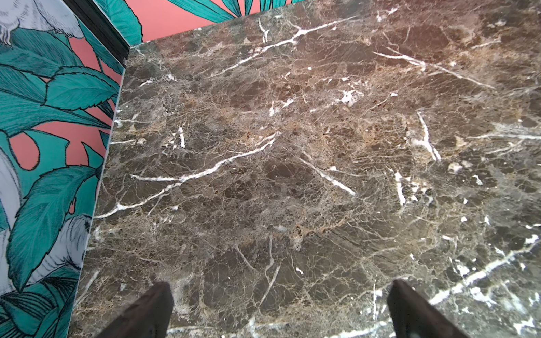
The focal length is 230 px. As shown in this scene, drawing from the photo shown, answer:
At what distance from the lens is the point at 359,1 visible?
1.372 feet

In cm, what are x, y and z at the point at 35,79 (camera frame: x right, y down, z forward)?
(-34.5, -12.4, 34.7)

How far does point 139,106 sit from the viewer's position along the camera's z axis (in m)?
0.420

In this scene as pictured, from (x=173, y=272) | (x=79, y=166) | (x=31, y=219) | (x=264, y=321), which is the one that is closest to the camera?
(x=264, y=321)

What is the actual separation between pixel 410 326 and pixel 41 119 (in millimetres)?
480

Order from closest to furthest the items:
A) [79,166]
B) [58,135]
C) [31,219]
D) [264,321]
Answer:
[264,321] → [31,219] → [58,135] → [79,166]

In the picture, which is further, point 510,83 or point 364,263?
point 510,83

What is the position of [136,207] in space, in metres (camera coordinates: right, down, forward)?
(-0.191, 0.051, 0.338)

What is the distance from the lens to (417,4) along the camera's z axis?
38.7 cm

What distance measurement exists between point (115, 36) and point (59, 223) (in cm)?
36.9

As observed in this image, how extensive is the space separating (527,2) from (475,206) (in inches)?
13.79

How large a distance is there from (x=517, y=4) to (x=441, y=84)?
20.2 cm

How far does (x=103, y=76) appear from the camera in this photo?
478 mm

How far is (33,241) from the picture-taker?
31.0 centimetres

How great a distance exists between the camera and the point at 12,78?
0.319 metres

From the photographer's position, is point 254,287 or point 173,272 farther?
point 173,272

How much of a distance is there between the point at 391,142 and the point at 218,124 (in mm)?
255

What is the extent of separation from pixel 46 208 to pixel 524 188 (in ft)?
1.973

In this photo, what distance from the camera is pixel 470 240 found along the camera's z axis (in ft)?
0.786

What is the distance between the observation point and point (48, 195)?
1.106 ft

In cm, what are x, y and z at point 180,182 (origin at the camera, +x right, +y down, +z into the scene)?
(-12.9, 1.8, 33.9)

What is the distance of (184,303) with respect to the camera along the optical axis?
0.897 feet

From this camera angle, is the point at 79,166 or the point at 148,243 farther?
the point at 79,166
